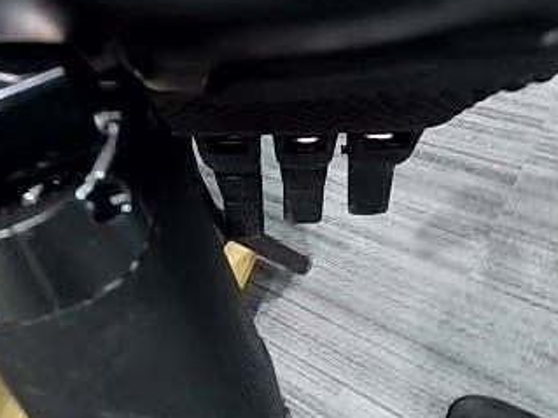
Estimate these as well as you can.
| nearest pick (pixel (210,238), pixel (308,347)) | Pixel (210,238). |
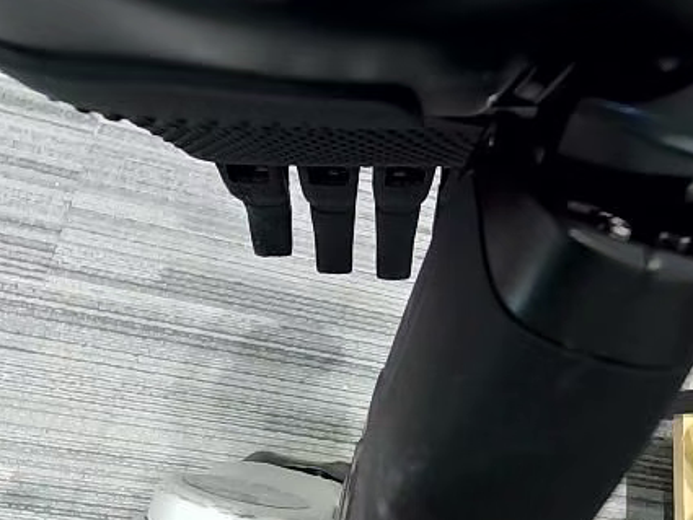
| nearest pick (pixel (232,387), pixel (447,255)) | Pixel (447,255). |
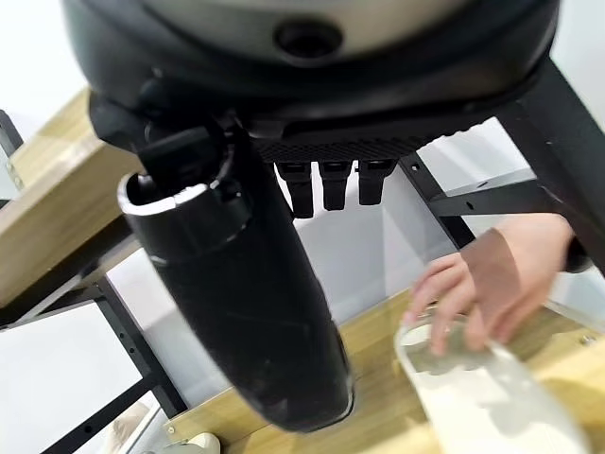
| nearest pick (pixel (211,438), pixel (30,296)) | Pixel (30,296). |
